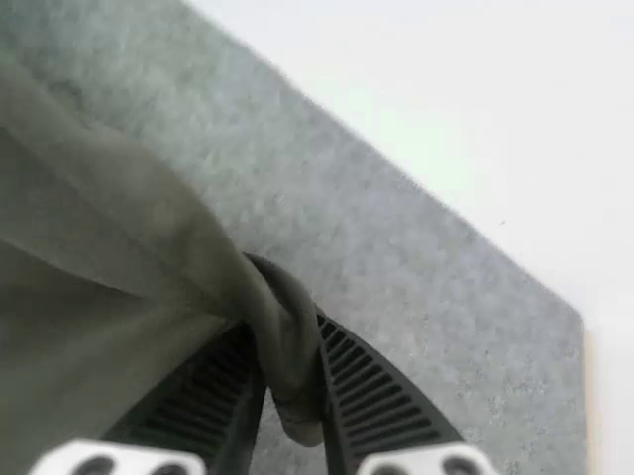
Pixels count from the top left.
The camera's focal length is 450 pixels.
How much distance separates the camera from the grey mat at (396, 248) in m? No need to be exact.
0.33

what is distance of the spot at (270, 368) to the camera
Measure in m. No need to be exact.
0.11

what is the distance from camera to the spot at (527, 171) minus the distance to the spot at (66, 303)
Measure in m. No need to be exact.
0.17

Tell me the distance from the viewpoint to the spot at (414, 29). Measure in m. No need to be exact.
0.26

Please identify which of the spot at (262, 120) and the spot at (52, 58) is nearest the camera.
spot at (52, 58)

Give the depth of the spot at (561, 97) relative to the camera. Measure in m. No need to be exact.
0.28

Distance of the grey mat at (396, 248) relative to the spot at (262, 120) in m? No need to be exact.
0.13

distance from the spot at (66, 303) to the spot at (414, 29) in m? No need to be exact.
0.23

